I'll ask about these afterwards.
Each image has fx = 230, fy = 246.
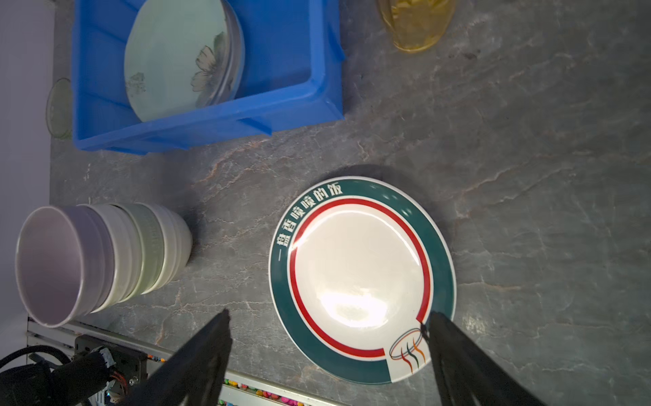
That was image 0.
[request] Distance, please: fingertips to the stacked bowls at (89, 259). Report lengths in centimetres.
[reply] around 25.8 cm
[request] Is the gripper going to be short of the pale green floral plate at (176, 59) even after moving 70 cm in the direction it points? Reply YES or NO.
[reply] NO
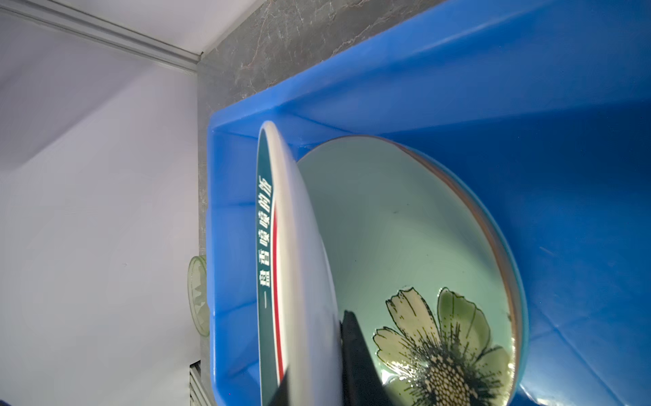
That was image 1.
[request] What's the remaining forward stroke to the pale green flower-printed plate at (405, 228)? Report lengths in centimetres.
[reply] around 5.6 cm
